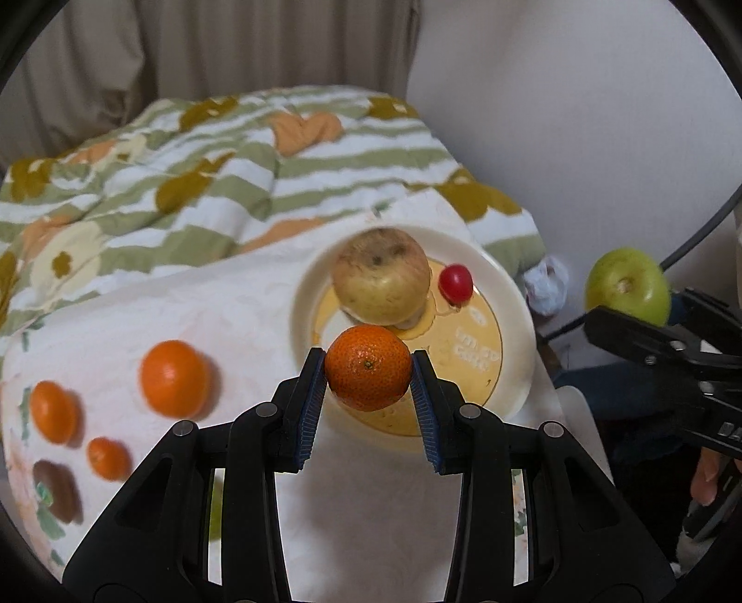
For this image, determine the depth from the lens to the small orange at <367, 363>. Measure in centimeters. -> 10.1
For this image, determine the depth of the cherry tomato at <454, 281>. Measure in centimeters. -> 23.6
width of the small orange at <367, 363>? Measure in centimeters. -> 3.5
